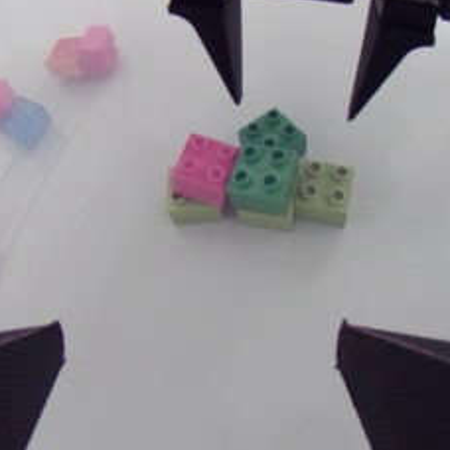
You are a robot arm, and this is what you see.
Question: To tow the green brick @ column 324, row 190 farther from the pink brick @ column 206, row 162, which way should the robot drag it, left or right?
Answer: Right.

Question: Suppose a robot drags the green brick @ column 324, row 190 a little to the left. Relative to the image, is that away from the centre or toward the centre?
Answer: Toward the centre.

